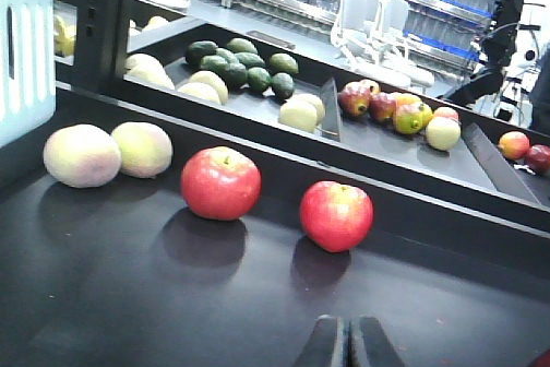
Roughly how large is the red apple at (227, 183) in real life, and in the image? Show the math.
Actual size ≈ 9.7 cm
Opposite edges: (181, 183), (260, 183)
Apparent size = 260 - 181 = 79 px
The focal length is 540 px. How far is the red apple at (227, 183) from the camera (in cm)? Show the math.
Depth = focal length × actual size / apparent size = 540 × 9.7 / 79 = 66.3 cm
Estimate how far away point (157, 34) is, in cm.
119.5
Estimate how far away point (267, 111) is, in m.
1.19
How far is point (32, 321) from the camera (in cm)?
45.7
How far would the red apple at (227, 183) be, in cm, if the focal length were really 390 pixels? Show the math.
Depth = focal length × actual size / apparent size = 390 × 9.7 / 79 = 47.9 cm
